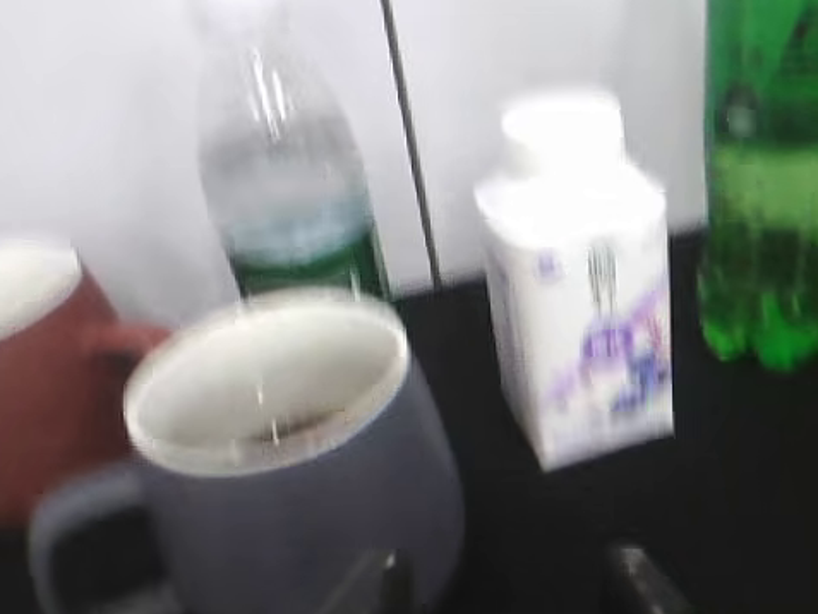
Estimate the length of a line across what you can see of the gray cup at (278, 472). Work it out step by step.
Real span ≈ 10.7 cm
Edge pixels: (29, 555), (439, 420)
Apparent span = √((439 − 29)² + (555 − 420)²) = 432 px
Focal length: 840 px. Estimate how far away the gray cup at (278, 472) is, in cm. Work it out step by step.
Depth = focal length × real span / apparent span = 840 × 10.7 / 432 = 20.8 cm
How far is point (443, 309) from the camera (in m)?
0.395
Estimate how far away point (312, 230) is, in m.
0.297
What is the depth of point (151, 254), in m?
0.379
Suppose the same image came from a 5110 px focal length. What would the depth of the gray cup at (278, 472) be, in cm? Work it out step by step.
Depth = focal length × real span / apparent span = 5110 × 10.7 / 432 = 126.6 cm
